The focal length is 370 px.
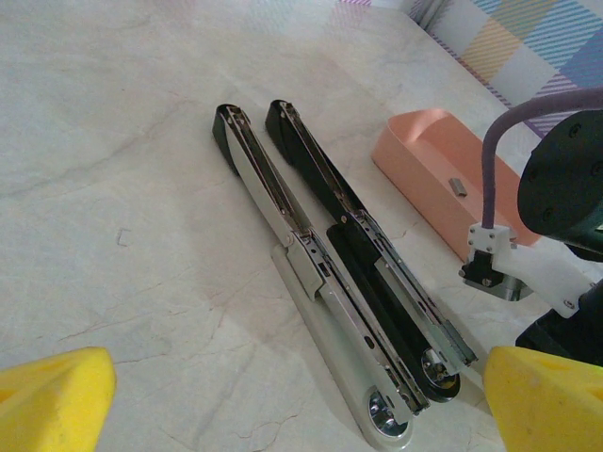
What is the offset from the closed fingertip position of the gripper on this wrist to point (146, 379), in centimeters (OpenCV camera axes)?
(-8.2, 4.7, 10.6)

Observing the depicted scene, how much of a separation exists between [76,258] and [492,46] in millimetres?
820

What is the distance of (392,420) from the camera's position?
0.738 feet

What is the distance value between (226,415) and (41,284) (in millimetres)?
128

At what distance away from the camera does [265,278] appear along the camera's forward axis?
26.4 cm

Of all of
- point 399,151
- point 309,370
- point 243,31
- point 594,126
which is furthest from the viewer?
point 243,31

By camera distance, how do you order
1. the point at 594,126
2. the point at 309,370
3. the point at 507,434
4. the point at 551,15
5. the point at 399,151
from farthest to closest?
the point at 551,15 > the point at 399,151 > the point at 309,370 > the point at 594,126 > the point at 507,434

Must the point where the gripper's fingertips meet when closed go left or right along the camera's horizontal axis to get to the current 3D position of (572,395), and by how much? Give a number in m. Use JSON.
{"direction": "right", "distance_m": 0.049}

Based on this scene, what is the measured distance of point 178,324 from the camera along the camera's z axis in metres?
0.222

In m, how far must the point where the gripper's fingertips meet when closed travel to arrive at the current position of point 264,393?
0.140

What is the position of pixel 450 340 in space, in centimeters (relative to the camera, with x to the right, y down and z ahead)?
(10.4, 7.6, 24.8)

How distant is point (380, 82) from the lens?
0.528m

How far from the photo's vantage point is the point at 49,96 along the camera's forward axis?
29.1 centimetres

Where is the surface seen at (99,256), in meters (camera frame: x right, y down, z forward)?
(-0.123, 0.018, 0.229)

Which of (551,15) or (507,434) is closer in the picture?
(507,434)

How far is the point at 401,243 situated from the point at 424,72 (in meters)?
0.408

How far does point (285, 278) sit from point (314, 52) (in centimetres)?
37.0

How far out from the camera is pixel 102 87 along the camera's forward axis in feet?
1.045

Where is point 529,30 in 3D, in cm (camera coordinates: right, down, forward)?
(43.0, -36.2, 67.3)

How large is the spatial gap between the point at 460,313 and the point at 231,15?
1.481ft

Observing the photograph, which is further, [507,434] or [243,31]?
[243,31]

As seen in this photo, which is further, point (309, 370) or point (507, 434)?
point (309, 370)

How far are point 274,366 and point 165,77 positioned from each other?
0.950 ft

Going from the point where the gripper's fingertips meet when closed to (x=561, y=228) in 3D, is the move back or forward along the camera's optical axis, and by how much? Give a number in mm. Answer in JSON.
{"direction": "forward", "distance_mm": 60}

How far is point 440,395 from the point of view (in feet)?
0.812

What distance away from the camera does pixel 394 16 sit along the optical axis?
0.740m

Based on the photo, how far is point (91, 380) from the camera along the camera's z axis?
3.32 inches
